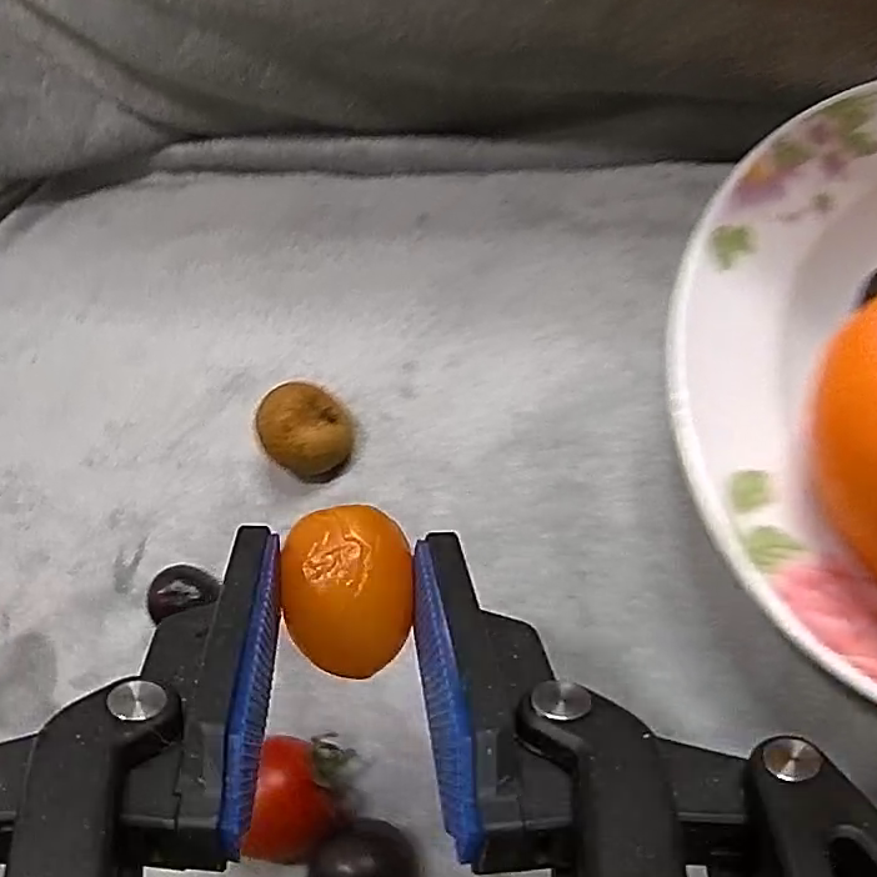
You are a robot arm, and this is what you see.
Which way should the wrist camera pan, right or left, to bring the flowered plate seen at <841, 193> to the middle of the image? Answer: right
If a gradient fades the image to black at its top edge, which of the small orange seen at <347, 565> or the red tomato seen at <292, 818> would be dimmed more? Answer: the small orange
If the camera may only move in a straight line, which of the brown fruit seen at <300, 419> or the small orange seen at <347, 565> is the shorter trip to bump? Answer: the small orange
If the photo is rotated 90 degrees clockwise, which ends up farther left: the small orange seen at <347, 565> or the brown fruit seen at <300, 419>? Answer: the small orange
